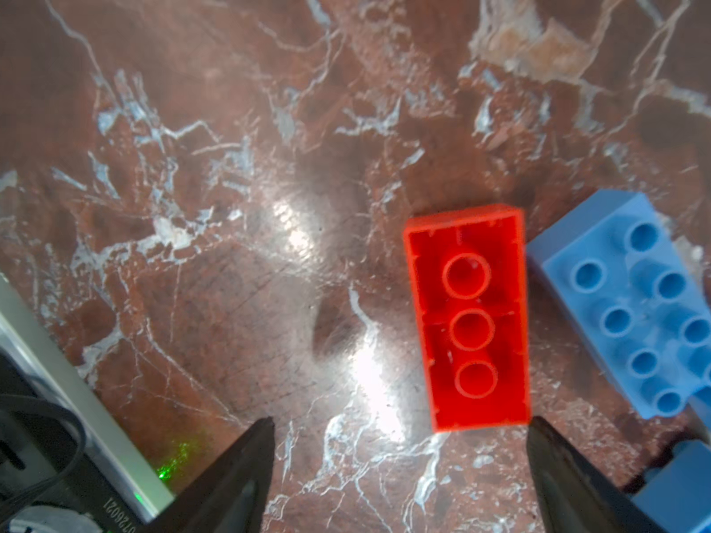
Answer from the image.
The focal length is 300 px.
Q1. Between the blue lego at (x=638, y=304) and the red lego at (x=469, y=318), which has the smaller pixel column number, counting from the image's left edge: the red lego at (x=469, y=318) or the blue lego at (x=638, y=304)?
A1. the red lego

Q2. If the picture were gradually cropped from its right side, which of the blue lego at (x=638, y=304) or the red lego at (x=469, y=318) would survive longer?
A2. the red lego

